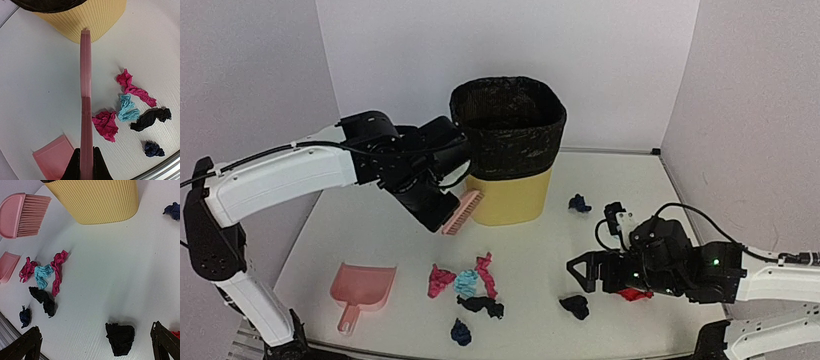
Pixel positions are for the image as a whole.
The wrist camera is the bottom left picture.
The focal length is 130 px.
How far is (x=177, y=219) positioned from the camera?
0.830ft

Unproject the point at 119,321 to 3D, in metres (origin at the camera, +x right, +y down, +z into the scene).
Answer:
(0.054, 0.097, 0.223)

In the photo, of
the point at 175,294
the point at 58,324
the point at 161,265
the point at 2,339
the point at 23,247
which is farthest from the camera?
the point at 23,247

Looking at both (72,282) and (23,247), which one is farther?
(23,247)

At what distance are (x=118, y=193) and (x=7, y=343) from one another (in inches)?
19.50

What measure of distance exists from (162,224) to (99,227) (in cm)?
16.5

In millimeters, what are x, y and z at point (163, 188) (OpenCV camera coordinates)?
(233, -264, 310)

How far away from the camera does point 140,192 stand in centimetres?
33.4

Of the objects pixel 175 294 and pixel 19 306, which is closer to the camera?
pixel 175 294

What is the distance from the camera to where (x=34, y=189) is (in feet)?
2.261

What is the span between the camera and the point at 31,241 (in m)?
0.443

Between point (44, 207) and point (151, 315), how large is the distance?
317 mm

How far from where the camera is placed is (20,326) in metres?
0.309

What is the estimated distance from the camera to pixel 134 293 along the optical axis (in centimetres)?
23.4

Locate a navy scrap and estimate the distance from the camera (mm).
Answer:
(174, 211), 238 mm

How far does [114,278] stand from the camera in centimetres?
26.2

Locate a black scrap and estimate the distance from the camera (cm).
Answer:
(120, 338), 19.3 cm

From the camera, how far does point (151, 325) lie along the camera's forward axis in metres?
0.198

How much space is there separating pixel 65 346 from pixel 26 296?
0.186m
